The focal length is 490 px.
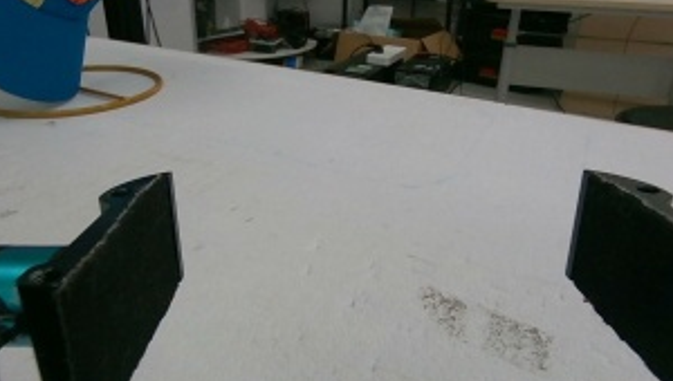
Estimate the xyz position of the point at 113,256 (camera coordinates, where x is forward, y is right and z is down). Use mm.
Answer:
(74, -34, 10)

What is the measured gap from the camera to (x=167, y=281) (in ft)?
0.319

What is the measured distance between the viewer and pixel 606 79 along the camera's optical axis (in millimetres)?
1755

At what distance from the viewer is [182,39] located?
8.216 ft

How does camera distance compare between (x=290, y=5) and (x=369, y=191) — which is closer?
(x=369, y=191)

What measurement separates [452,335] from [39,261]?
14.9 centimetres

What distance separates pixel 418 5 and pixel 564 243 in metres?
3.166

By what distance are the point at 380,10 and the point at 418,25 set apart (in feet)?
0.792

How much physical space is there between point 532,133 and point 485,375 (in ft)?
0.833

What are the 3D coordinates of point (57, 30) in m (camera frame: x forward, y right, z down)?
(0.365, -0.215, -0.124)

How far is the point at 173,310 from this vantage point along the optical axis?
0.628 ft

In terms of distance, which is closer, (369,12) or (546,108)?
(546,108)

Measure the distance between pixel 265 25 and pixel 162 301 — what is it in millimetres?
3141

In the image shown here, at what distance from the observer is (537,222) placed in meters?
0.258

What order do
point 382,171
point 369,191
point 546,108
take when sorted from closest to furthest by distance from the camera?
point 369,191, point 382,171, point 546,108

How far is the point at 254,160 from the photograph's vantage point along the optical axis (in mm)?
319

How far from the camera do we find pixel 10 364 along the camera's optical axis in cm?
16.5

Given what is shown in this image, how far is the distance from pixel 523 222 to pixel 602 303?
168 millimetres

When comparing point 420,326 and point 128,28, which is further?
point 128,28

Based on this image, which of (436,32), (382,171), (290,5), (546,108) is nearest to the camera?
(382,171)

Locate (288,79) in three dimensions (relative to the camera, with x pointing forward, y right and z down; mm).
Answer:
(495, -49, -114)

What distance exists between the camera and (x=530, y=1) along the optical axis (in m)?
1.311

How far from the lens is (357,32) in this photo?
106.20 inches
